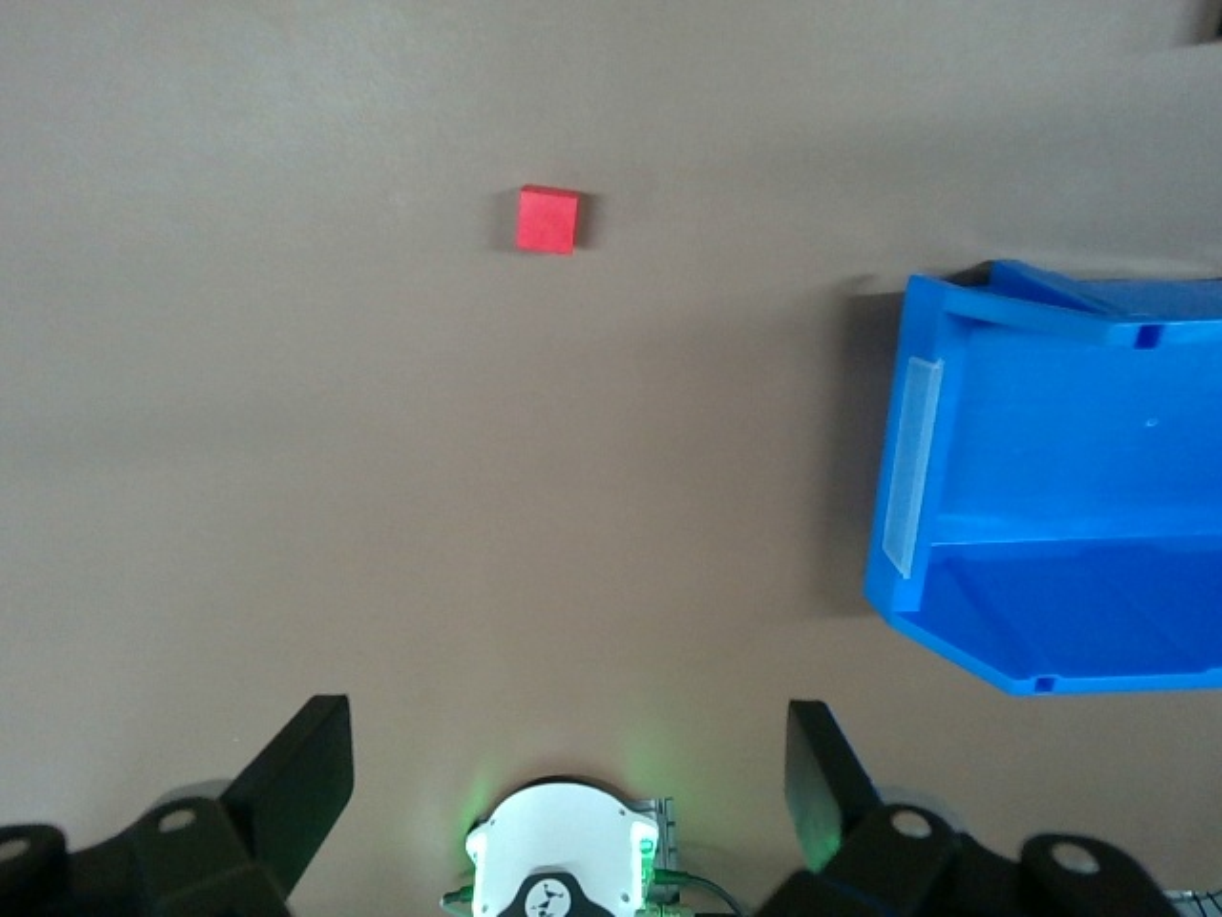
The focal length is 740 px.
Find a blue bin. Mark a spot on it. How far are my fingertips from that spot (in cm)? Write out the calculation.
Where the fingertips would meet: pixel (570, 746), depth ≈ 16.4 cm
Blue bin: pixel (1045, 545), depth ≈ 56.2 cm
Ahead = object depth − fingertip depth = 56.2 − 16.4 = 39.8 cm
Right of the fingertips ≈ 33.8 cm
Down from the fingertips ≈ -0.2 cm
Total distance = √(ahead² + right² + down²) = √(39.8² + 33.8² + (-0.2)²) = 52.2 cm
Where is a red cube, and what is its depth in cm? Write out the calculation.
Location: (545, 209)
Edges: (545, 251), (550, 188)
Size in the image = √((550 − 545)² + (251 − 188)²) = 63 px
Actual size ≈ 3.6 cm
Distance from the camera = focal length × actual size / size in the image = 740 × 3.6 / 63 = 42.3 cm
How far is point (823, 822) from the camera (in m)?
0.123
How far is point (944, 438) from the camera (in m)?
0.447
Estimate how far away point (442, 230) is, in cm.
46.0
